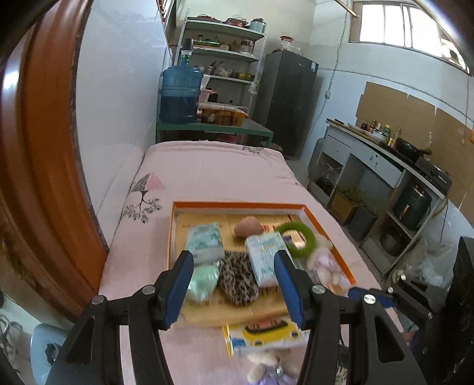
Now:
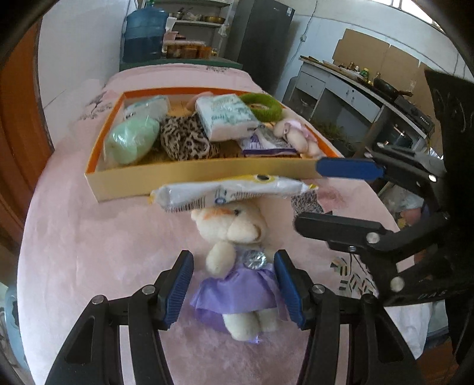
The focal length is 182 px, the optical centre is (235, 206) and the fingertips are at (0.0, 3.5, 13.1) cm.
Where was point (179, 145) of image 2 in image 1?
[235, 290]
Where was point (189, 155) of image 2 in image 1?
[243, 299]
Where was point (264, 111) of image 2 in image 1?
[302, 251]
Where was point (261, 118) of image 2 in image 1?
[297, 255]
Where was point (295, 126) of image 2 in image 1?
[324, 263]
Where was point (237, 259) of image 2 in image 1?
[265, 373]
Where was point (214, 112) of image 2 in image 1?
[263, 263]
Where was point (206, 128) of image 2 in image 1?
[256, 275]
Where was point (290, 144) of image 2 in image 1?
[318, 278]
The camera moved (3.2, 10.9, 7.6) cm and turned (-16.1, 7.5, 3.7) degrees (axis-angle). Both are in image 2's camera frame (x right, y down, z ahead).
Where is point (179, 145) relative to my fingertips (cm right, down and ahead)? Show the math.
In image 1: (235, 290)
Lens distortion: too large to triangulate
Estimated depth ≈ 17.7 cm
Right of the camera ≈ -5.9 cm
Down from the camera ≈ -6.4 cm
Offset = (right, down, depth) - fingertips = (-5.9, -6.4, 17.7) - (0.0, 3.5, 13.1) = (-5.9, -9.9, 4.6) cm
Between the fingers? no
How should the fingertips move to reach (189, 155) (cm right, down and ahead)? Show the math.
In image 1: (243, 299)
Lens distortion: too large to triangulate
Estimated depth ≈ 17.4 cm
Right of the camera ≈ -4.6 cm
Down from the camera ≈ -5.2 cm
Offset = (right, down, depth) - fingertips = (-4.6, -5.2, 17.4) - (0.0, 3.5, 13.1) = (-4.6, -8.7, 4.3) cm
Between the fingers? no
